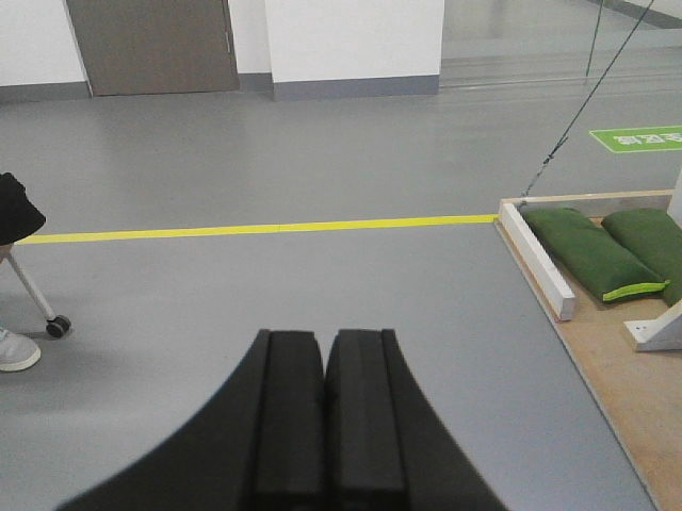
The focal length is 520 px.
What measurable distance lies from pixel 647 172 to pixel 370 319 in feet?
4.67

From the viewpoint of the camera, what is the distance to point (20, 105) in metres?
3.25

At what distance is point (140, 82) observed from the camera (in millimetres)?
3259

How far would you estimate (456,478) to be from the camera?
84 mm

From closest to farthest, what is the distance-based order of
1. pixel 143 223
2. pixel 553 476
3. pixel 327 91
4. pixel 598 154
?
1. pixel 553 476
2. pixel 143 223
3. pixel 598 154
4. pixel 327 91

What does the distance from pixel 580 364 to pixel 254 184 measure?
139.1 cm

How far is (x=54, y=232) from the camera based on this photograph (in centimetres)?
192.4

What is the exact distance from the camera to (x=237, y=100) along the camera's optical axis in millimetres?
3123

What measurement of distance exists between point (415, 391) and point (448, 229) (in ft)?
5.73

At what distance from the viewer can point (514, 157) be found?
227.8cm

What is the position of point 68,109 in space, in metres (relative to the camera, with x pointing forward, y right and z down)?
(3.139, -1.531, -0.730)

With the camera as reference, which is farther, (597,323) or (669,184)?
(669,184)

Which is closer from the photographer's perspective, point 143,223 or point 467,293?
point 467,293

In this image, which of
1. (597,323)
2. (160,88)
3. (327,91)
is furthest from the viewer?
(160,88)

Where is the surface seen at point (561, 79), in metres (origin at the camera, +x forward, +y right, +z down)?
(3.095, 1.367, -0.896)

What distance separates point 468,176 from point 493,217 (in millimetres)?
335

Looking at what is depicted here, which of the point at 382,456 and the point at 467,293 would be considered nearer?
the point at 382,456

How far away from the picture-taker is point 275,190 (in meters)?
2.12

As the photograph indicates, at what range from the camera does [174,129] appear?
2.77 metres

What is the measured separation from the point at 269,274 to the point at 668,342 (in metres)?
1.07

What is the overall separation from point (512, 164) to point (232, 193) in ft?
3.83

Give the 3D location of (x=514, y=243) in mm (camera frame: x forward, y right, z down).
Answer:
(1679, 595, 36)

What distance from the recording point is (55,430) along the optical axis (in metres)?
1.18
